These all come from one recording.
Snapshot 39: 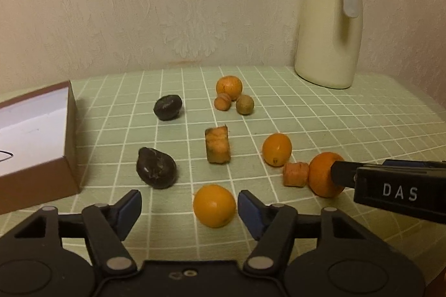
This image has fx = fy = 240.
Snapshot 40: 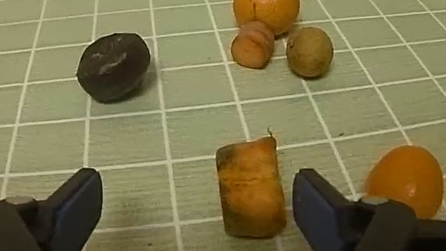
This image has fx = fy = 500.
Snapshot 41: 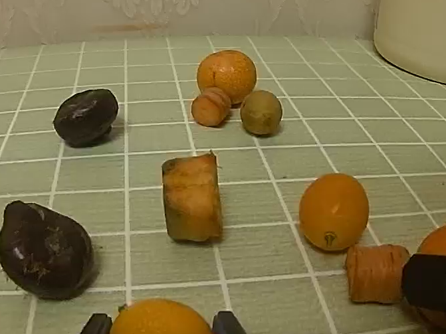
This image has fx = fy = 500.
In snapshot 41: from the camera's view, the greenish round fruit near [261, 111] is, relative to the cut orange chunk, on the right.
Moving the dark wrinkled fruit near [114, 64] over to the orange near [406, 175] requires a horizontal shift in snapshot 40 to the right.
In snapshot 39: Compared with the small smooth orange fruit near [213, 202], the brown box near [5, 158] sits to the left in the photo.
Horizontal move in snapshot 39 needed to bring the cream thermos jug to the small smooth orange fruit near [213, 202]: left.
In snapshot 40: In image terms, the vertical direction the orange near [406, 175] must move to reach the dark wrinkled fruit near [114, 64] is up.
